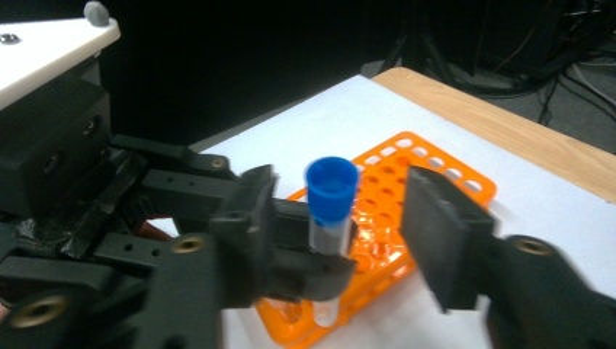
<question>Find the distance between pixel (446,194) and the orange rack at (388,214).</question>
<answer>Approximately 21.6cm.</answer>
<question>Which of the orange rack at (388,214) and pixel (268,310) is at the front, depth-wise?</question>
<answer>Looks like pixel (268,310).</answer>
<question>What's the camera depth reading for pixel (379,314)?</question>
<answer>It's roughly 27.9cm from the lens.</answer>
